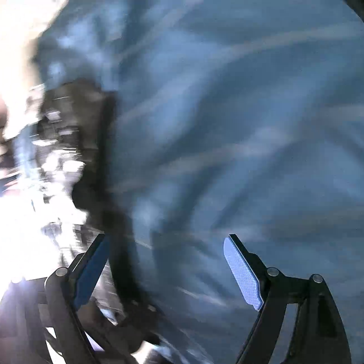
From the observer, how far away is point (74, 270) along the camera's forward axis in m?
0.063

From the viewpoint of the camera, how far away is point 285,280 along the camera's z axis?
5.9 centimetres

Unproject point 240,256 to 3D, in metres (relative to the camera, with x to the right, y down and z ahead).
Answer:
(0.033, 0.040, 0.085)

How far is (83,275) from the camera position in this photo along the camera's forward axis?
0.206ft

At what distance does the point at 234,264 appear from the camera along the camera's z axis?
0.093 metres

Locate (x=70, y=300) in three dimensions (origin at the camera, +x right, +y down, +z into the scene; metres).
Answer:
(-0.043, 0.047, 0.046)

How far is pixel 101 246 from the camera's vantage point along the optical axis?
0.092 metres

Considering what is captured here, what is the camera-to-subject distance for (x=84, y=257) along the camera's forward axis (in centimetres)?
7.5

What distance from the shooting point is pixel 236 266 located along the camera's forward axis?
0.089m

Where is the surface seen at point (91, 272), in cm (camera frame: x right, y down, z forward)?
(-4.6, 4.6, 7.1)

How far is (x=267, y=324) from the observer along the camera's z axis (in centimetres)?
3.7

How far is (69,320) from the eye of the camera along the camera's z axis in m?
0.035
